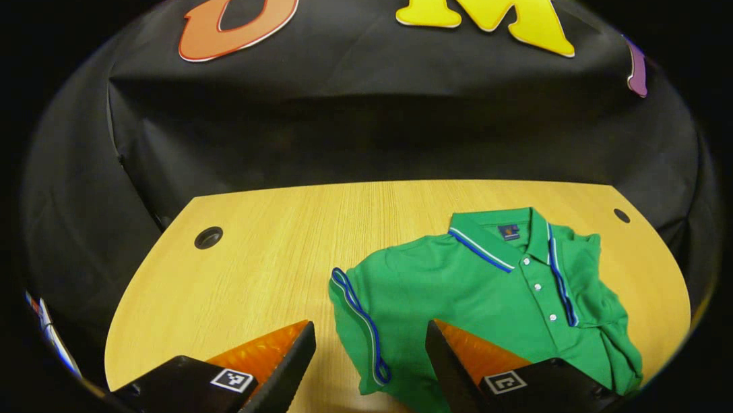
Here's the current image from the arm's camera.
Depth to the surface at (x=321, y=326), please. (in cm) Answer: The depth is 17.6 cm.
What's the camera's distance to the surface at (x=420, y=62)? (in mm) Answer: The camera is 253 mm from the surface at (x=420, y=62).
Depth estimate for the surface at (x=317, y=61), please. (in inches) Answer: 9.6 in or so.
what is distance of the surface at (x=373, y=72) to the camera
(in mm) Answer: Estimated at 267 mm.
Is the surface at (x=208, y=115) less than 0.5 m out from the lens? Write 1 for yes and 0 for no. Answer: 1
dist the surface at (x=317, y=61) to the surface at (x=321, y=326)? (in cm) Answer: About 38.2 cm apart.
